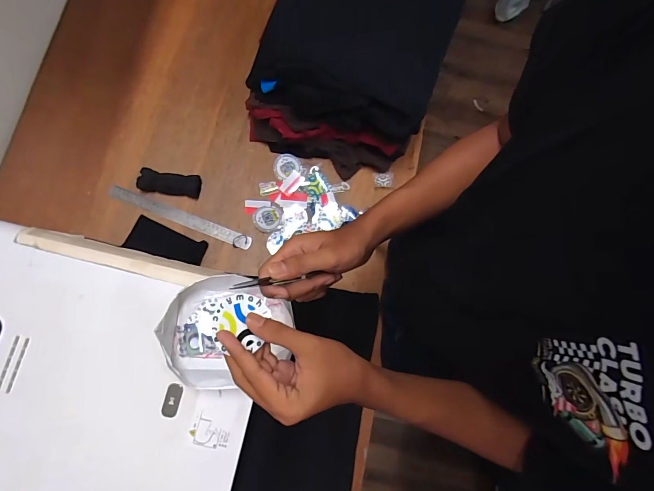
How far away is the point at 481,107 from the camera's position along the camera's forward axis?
1.755 m

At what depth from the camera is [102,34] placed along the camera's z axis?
0.757 meters

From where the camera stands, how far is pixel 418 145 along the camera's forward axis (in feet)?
2.608

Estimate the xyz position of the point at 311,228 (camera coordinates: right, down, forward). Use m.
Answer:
(-0.033, -0.037, 0.764)

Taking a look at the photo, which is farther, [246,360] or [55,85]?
[55,85]

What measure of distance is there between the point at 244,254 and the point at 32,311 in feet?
1.186

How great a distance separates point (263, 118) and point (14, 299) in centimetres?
53.2

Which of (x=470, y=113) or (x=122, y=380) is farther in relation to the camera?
(x=470, y=113)

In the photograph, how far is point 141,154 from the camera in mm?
750

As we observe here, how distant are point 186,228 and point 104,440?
0.404 m

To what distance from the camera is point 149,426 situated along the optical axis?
528 millimetres

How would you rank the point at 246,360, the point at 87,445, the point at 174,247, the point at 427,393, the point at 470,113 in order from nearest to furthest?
the point at 246,360
the point at 427,393
the point at 87,445
the point at 174,247
the point at 470,113

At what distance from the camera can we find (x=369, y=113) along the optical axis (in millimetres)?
653

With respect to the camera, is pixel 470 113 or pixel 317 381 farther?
pixel 470 113

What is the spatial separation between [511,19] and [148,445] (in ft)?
7.798

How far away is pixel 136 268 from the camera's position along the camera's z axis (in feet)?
1.852

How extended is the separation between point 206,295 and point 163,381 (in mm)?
147

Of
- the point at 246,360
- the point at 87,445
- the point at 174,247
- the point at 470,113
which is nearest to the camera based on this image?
the point at 246,360

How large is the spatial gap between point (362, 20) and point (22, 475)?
3.391ft

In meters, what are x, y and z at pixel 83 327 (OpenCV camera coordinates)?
(-0.387, 0.130, 0.552)

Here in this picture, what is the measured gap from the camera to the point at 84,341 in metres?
0.550

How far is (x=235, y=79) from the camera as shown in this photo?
2.730 ft

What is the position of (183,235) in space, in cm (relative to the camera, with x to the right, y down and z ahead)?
(-31.1, -2.3, 75.1)
